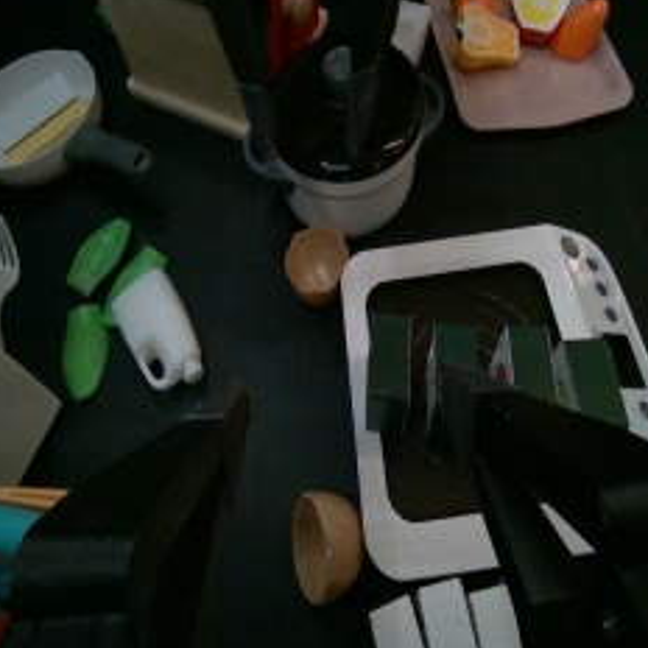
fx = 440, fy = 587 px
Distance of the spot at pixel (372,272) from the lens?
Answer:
Approximately 27.8 cm.
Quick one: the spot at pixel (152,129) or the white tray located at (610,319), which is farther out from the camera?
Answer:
The spot at pixel (152,129).
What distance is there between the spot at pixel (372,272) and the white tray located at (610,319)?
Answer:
Approximately 14.7 cm.
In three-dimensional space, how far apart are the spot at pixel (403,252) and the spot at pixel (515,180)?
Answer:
Approximately 12.0 cm.
